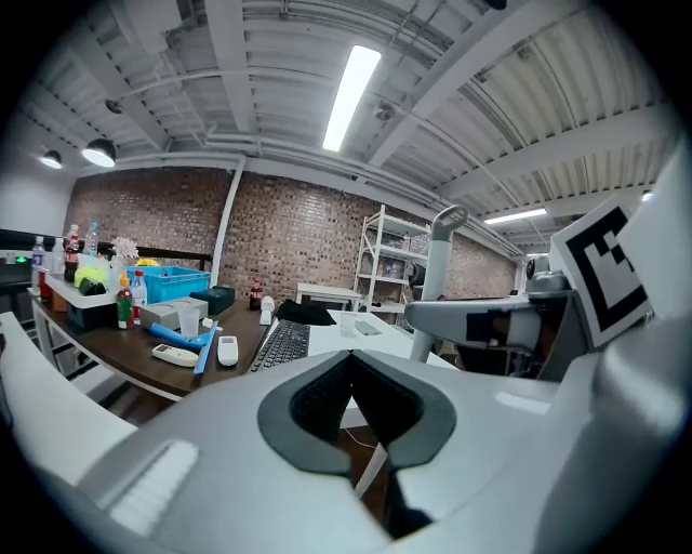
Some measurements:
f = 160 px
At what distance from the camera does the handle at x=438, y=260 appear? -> Approx. 14.4 cm.
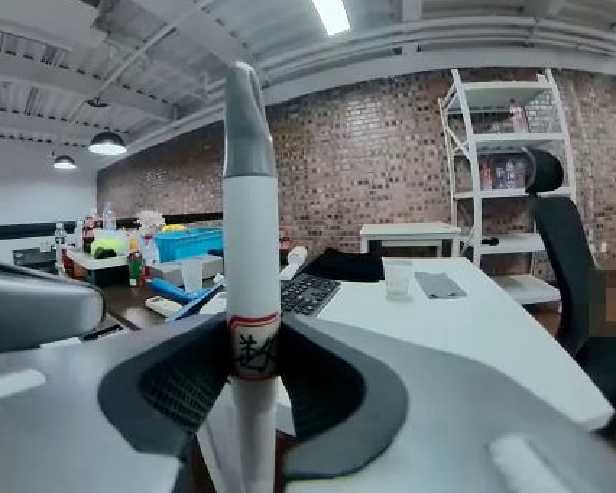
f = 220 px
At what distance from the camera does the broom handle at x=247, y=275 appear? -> Approx. 8.4 cm.
